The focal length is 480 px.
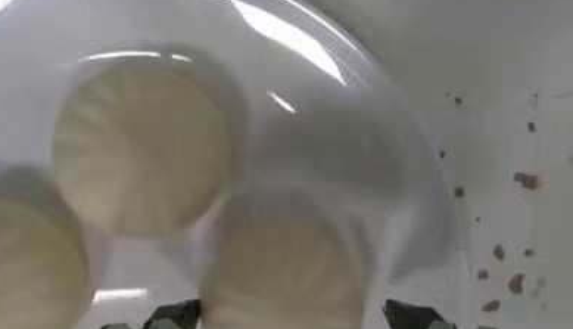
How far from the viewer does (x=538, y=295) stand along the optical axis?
0.263m

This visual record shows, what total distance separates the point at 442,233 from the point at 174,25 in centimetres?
16.1

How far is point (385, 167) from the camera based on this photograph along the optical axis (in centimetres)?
23.7

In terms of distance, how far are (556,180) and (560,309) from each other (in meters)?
0.071

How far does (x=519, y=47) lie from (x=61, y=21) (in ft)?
0.765

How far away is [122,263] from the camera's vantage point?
23.2 cm

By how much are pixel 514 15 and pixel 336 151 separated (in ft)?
0.413

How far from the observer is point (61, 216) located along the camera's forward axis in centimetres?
22.9

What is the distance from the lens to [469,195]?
26.1 centimetres

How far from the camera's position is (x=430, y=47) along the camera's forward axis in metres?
0.262

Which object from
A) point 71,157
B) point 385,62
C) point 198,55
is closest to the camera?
point 71,157

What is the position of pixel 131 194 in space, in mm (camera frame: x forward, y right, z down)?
(211, -68, 13)

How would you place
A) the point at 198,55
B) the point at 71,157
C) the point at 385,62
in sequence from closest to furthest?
the point at 71,157 < the point at 198,55 < the point at 385,62

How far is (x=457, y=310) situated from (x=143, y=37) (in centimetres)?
20.2

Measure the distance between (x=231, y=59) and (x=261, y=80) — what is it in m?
0.017

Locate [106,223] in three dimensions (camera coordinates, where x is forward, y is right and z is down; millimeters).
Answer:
(215, -82, 27)

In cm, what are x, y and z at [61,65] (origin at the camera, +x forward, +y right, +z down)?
(22.6, -10.6, -4.6)

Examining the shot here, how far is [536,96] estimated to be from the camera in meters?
0.268

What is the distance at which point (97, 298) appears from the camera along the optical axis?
0.755ft

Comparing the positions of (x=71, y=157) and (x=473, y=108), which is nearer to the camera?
(x=71, y=157)

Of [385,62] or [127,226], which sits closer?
[127,226]

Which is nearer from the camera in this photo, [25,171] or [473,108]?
[25,171]

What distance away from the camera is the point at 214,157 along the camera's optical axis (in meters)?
0.222
